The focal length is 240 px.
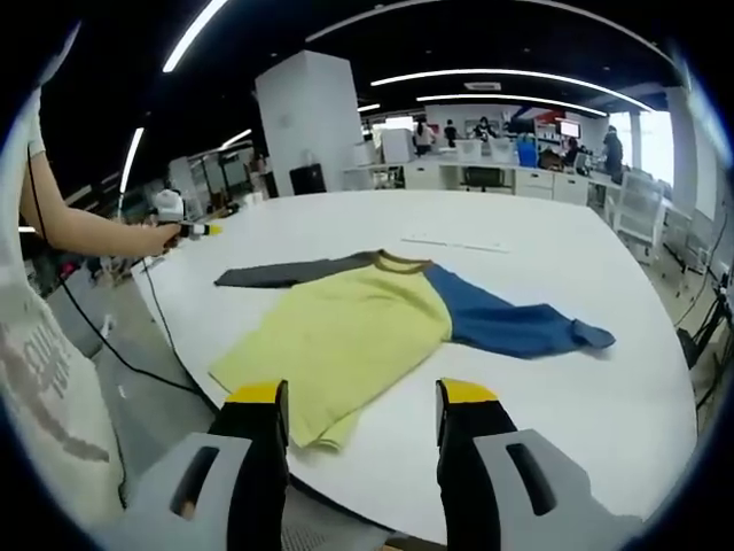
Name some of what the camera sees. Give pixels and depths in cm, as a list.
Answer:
- dark grey sleeve [286, 272]: 57.9 cm
- white table [539, 378]: 22.8 cm
- blue sleeve [516, 327]: 30.6 cm
- long-sleeved shirt [345, 333]: 37.0 cm

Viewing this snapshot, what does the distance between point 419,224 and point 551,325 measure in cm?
51.5

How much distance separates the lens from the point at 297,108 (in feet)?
8.348

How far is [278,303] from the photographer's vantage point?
0.474 m

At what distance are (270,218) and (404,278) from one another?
3.006 feet

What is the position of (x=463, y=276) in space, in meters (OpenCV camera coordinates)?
(0.204, -0.001, 0.457)

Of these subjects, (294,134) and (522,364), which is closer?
(522,364)

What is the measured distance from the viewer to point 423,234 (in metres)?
0.659

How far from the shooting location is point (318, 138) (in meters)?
2.670

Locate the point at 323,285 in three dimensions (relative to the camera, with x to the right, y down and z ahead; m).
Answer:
(-0.079, 0.019, 0.504)

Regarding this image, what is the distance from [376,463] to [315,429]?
0.248ft

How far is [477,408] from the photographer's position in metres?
0.076

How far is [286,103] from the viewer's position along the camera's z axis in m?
2.565

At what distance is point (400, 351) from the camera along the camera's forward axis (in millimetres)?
317

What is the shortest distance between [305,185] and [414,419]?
293.3 cm

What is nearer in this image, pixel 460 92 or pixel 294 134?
pixel 294 134

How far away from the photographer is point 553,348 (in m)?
0.255
